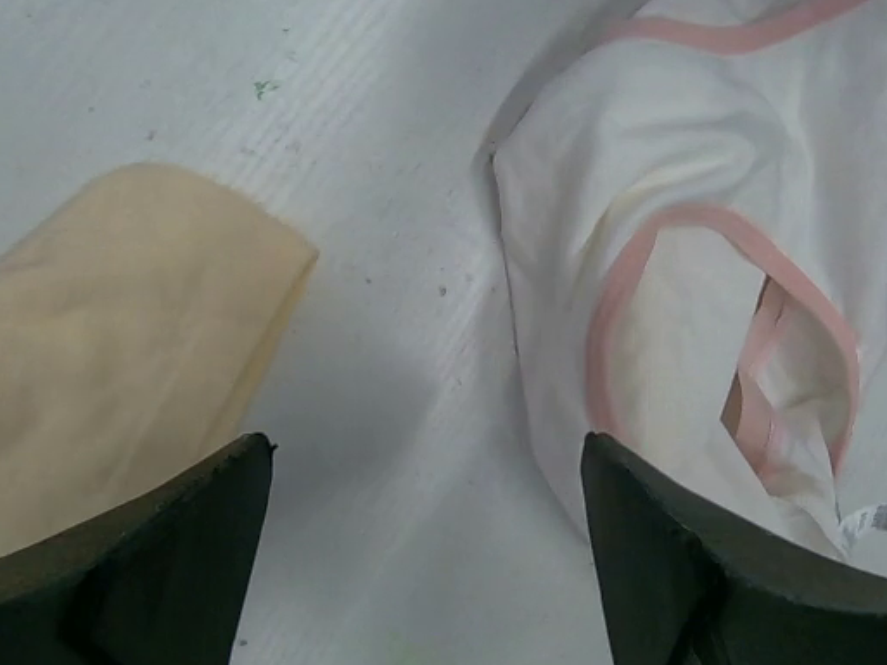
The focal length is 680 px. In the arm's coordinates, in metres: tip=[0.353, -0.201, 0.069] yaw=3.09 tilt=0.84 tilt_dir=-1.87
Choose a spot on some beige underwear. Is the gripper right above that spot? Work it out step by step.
Beige underwear: pixel (57, 363)
Going straight down, the gripper lands at: (386, 408)
Offset right in the image: about -0.087 m
Offset up in the image: about 0.015 m
Image right, in the arm's axes = (cos(yaw), sin(yaw)) = (cos(3.09), sin(3.09)) = (-0.999, 0.052)
Image up, in the arm's axes = (-sin(yaw), cos(yaw)) = (-0.052, -0.999)
Move = offset right * image right + offset up * image up = -0.087 * (-0.999, 0.052) + 0.015 * (-0.052, -0.999) = (0.086, -0.020) m
New position = tip + move = (0.353, -0.201) + (0.086, -0.020) = (0.439, -0.221) m
Length of the move = sqrt(0.086^2 + (-0.020)^2) = 0.088 m
Lined up (within 0.02 m)? 0.088 >= 0.02, so no
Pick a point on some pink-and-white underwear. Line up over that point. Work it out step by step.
Pink-and-white underwear: pixel (714, 259)
Going straight down, the gripper lands at: (386, 408)
Offset right in the image: about 0.106 m
Offset up in the image: about 0.047 m
Image right, in the arm's axes = (cos(yaw), sin(yaw)) = (cos(3.09), sin(3.09)) = (-0.999, 0.052)
Image up, in the arm's axes = (-sin(yaw), cos(yaw)) = (-0.052, -0.999)
Move = offset right * image right + offset up * image up = 0.106 * (-0.999, 0.052) + 0.047 * (-0.052, -0.999) = (-0.108, -0.041) m
New position = tip + move = (0.353, -0.201) + (-0.108, -0.041) = (0.245, -0.242) m
Length of the move = sqrt((-0.108)^2 + (-0.041)^2) = 0.116 m
Already lined up (within 0.02 m)? 0.116 >= 0.02, so no
